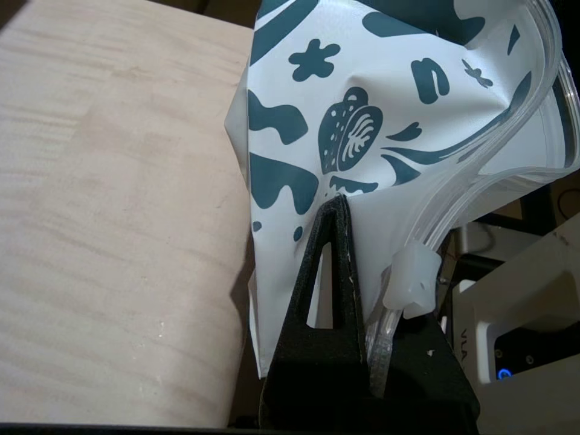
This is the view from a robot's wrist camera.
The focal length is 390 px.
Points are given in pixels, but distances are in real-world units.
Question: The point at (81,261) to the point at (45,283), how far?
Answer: 0.7 in

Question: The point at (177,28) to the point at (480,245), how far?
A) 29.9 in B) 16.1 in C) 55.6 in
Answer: B)

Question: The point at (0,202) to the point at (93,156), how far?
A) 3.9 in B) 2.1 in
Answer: B)

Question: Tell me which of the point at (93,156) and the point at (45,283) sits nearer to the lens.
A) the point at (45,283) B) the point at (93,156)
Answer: A)

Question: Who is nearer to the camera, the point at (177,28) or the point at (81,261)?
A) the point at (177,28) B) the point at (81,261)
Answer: B)

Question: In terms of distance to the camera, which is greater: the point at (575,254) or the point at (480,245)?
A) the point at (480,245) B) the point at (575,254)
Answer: A)

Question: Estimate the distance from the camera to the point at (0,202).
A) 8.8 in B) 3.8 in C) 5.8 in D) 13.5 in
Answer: A)

